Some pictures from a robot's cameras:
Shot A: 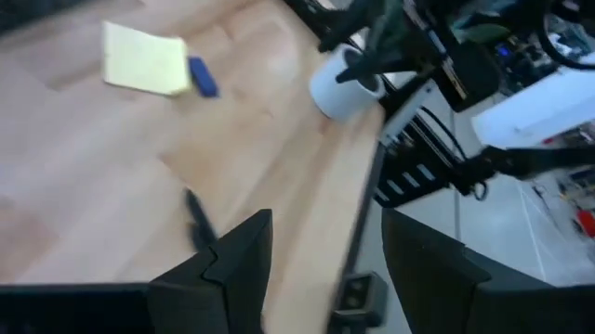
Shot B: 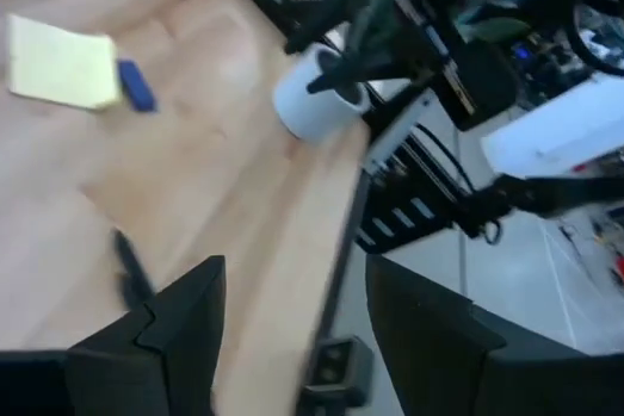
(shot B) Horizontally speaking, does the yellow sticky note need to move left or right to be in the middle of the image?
Right

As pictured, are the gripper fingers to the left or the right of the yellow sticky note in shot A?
Right

